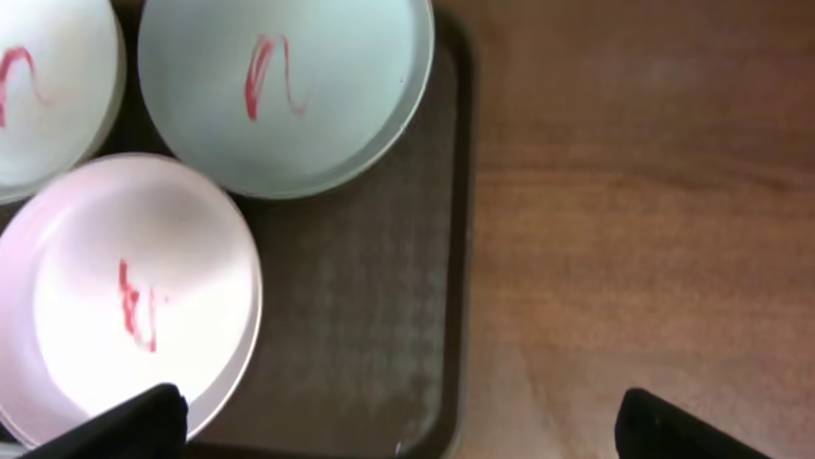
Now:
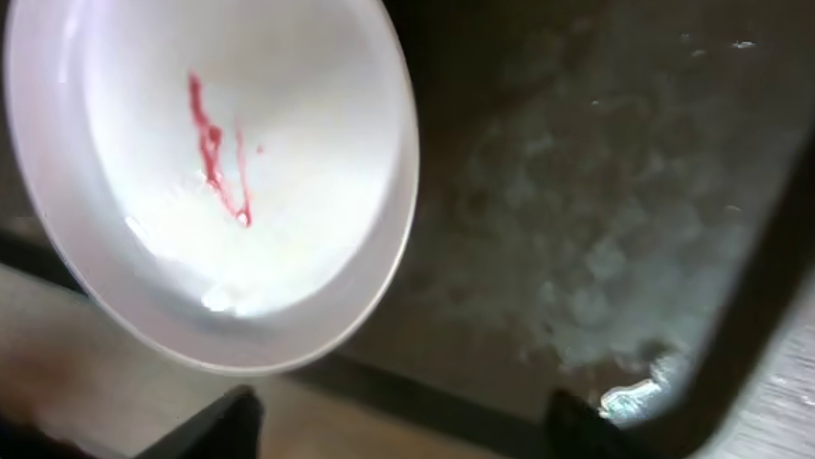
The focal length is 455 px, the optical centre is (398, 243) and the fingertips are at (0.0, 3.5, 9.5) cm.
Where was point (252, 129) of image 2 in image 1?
[161, 288]
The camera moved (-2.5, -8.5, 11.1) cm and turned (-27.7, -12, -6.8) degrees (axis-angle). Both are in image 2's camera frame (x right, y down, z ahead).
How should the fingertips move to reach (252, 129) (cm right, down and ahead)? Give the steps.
Match in image 1: (161, 288)
Lens distortion: small
Without the rotation = (161, 288) rotated by (27.7, 12, 6.8) degrees = (268, 40)
Parallax in y = 40 - 129 = -89 px
Pixels from centre = 40 - 243 = -203 px
Depth = (focal length * move down - pixels from centre * move ahead) / parallax = (455 * (-8.5) - (-203) * 11.1) / (-89) = (-3867.5 - (-2253.3)) / (-89) = -1614.2 / (-89) = 18.1 cm
Right of the camera = (x - centre x) * depth / focal length = (252 - 398) * 18.1 / 455 = -5.8 cm
Down from the camera = (y - centre y) * depth / focal length = (129 - 243) * 18.1 / 455 = -4.5 cm
From the fingertips = (right, down, depth) - fingertips = (-5.8, -4.5, 18.1) - (0.0, 3.5, 9.5) = (-5.8, -8.0, 8.6) cm
Between the fingers? no
